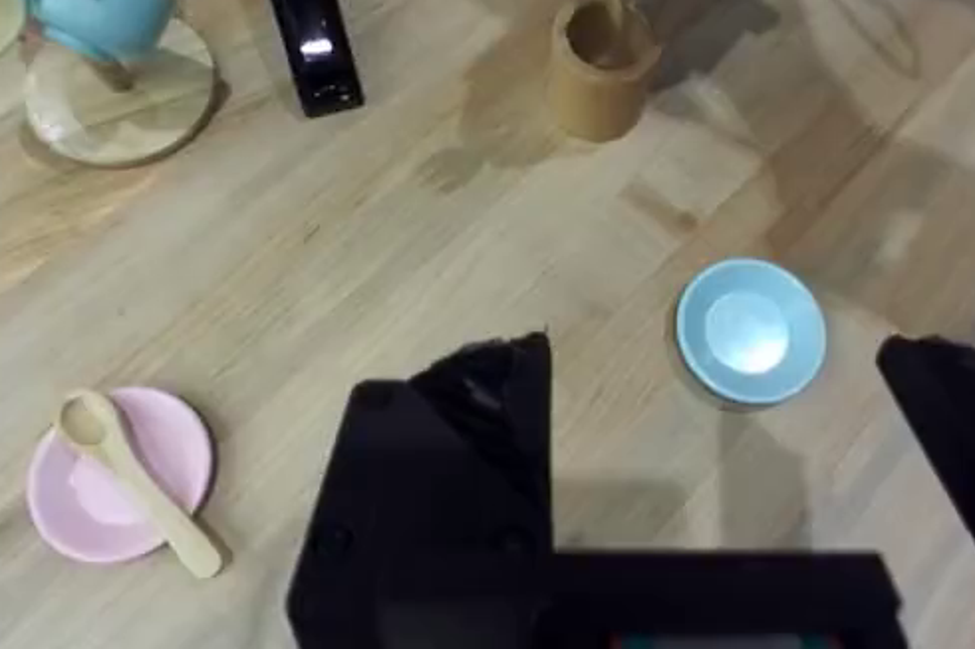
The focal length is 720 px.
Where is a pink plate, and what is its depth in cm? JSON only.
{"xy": [88, 519], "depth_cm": 32.8}
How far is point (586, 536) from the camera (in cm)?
34.9
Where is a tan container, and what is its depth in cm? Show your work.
Location: (590, 72)
Edge pixels: (550, 61), (649, 83)
Apparent size = √((649 − 550)² + (83 − 61)²) = 101 px
Actual size ≈ 5.3 cm
Distance from the camera = focal length × actual size / apparent size = 720 × 5.3 / 101 = 37.8 cm
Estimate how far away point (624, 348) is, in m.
0.381
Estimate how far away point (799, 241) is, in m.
0.411
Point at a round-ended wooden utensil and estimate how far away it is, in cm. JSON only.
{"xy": [88, 423], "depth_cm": 33.3}
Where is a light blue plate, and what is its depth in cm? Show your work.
Location: (749, 314)
Edge pixels: (696, 277), (805, 385)
Apparent size = √((805 − 696)² + (385 − 277)²) = 153 px
Actual size ≈ 7.8 cm
Distance from the camera = focal length × actual size / apparent size = 720 × 7.8 / 153 = 36.7 cm
